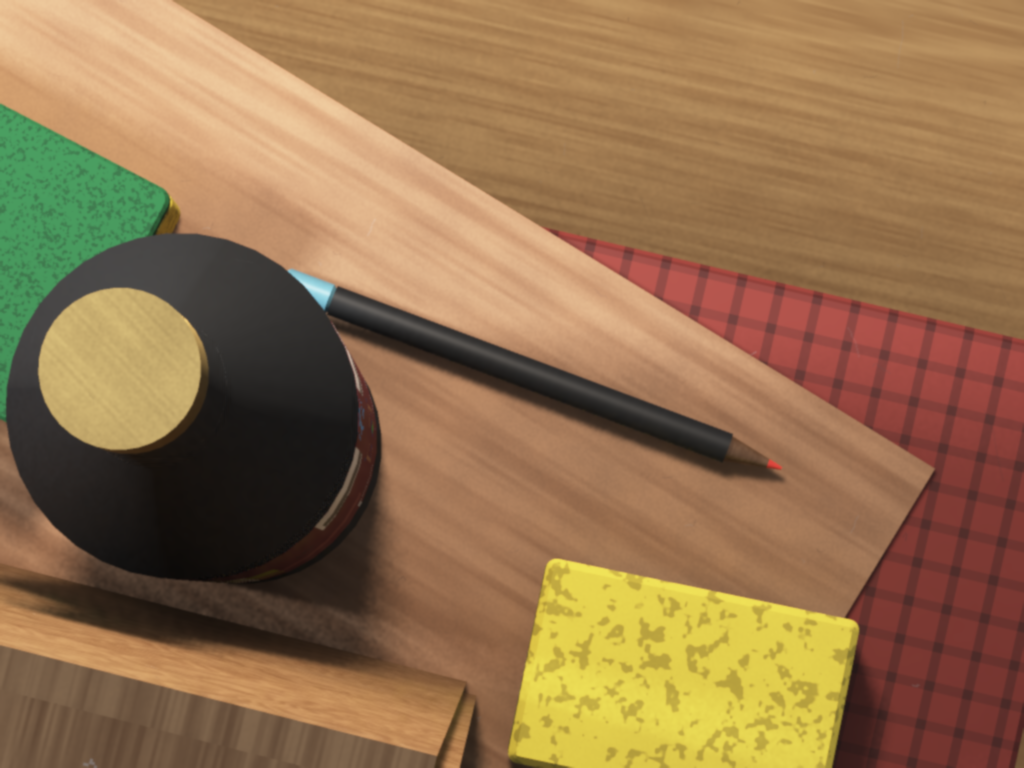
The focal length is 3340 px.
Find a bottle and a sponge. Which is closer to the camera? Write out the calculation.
Bottle: at (192, 414), depth: about 62.7 cm
Sponge: at (676, 677), depth: about 88.9 cm
Comparison: 62.7 < 88.9
Answer: bottle
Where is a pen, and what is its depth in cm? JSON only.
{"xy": [531, 374], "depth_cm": 91.1}
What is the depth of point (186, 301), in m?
0.692
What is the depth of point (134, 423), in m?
0.617
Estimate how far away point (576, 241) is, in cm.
92.4
